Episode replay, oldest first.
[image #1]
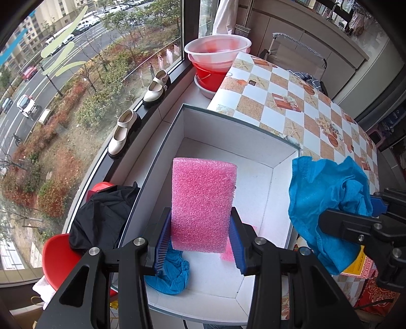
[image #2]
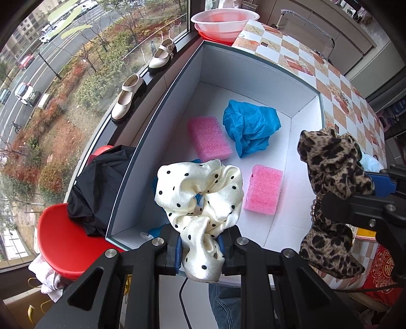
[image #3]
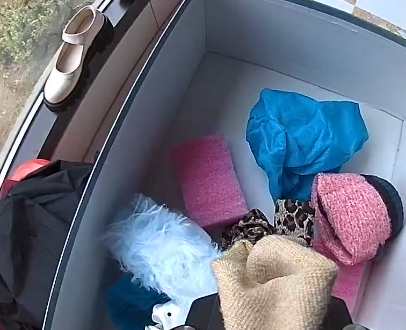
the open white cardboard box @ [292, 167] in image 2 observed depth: 22.3 cm
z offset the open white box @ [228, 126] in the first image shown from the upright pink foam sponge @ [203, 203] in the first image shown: 13.5 cm
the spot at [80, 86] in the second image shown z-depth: 116.6 cm
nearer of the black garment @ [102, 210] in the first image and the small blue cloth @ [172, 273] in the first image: The small blue cloth
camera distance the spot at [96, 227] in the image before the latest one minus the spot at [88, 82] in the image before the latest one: -79.3 cm
